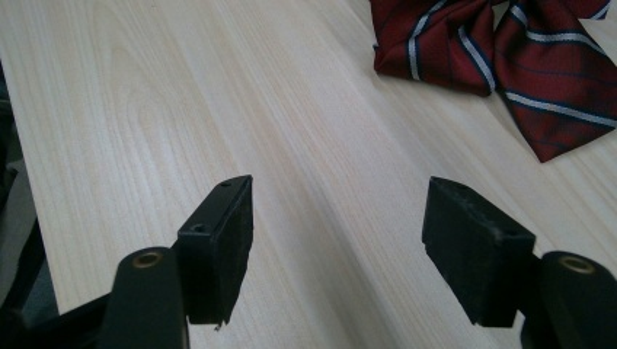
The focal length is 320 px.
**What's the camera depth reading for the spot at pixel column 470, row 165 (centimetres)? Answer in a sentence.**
Measured from the camera, the spot at pixel column 470, row 165 is 16.9 cm away.

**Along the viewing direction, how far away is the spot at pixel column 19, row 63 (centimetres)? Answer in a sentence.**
Measured from the camera, the spot at pixel column 19, row 63 is 20.1 cm away.

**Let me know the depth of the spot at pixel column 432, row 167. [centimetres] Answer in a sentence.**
The range from the camera to the spot at pixel column 432, row 167 is 16.9 cm.

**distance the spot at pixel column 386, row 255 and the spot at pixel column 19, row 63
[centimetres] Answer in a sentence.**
The distance separating the spot at pixel column 386, row 255 and the spot at pixel column 19, row 63 is roughly 25.3 cm.

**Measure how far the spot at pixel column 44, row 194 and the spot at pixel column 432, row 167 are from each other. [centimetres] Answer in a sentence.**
The 3D distance between the spot at pixel column 44, row 194 and the spot at pixel column 432, row 167 comes to 21.3 cm.

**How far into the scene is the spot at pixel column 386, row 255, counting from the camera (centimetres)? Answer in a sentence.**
The camera is separated from the spot at pixel column 386, row 255 by 15.6 cm.

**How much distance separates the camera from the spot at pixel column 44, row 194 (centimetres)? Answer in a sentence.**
The camera sees the spot at pixel column 44, row 194 at a depth of 17.3 cm.

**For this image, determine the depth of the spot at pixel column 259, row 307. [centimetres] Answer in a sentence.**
From the viewpoint of this photo, the spot at pixel column 259, row 307 is 15.1 cm away.

